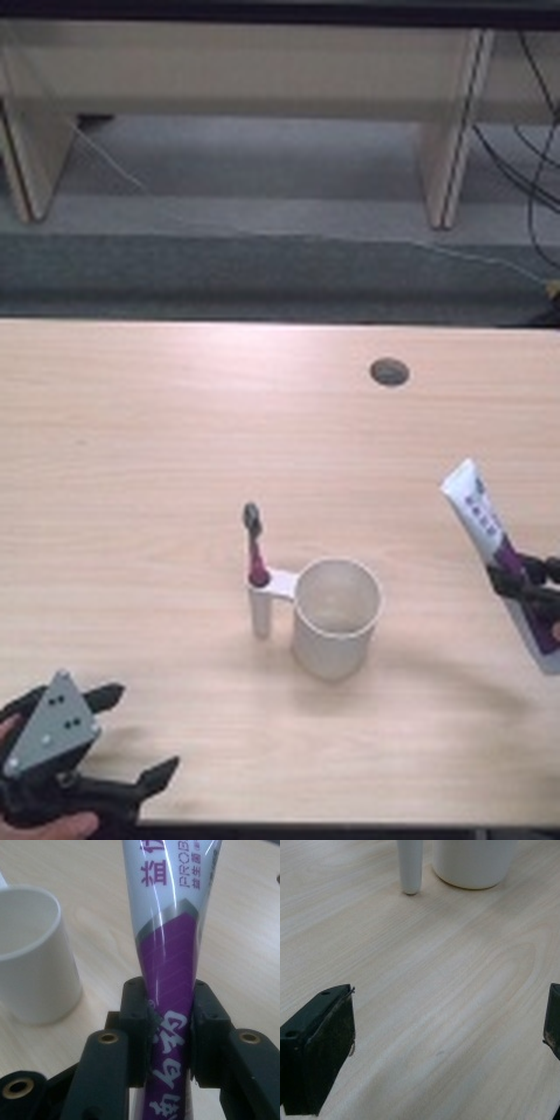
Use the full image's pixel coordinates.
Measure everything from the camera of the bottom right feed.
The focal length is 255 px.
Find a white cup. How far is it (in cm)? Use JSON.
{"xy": [475, 860], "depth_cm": 20.0}
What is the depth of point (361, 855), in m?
0.252
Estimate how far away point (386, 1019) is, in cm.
14.4
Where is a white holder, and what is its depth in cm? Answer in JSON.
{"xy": [409, 866], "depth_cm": 19.2}
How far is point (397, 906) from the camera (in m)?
0.206
